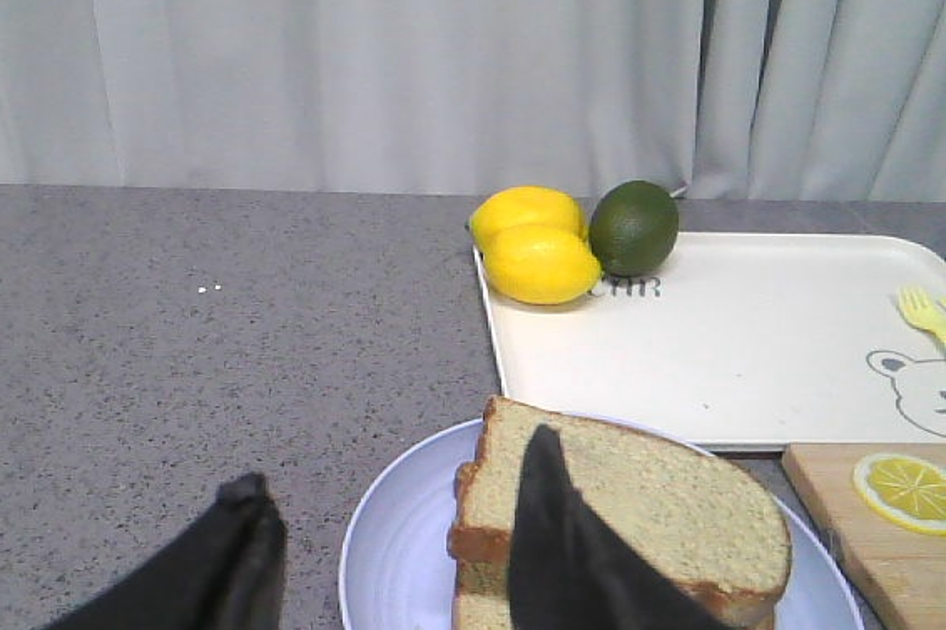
Q: After rotating the frame by 180°, which direction from the lemon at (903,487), right or left, would you look to find the lime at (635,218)?
A: right
Q: Suppose a sheet of paper hides the photo's left half. Would most of the lime be hidden?
A: no
Q: To push the tray at (762,343) aside, should the gripper travel along the right or left part of the frame?
A: right
Q: To keep a napkin apart from the lemon, which side of the photo, left or right, should it be placed on?
A: left
